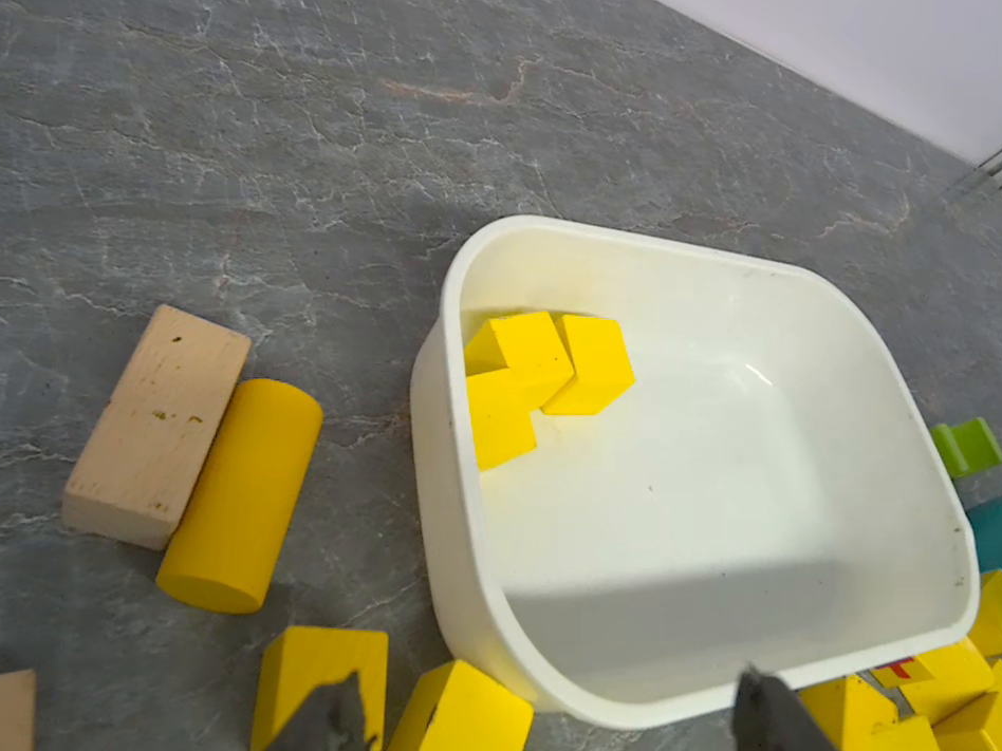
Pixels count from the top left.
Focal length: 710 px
Grasp planning: width of the yellow cylinder at (224,542)? (in cm)
about 2.8cm

which one closer to camera, the yellow cylinder at (224,542) or the smooth white plastic tub at (731,524)?
the yellow cylinder

Distance of the tan plank at (126,493) from the lens? (in cm)
about 19.2cm

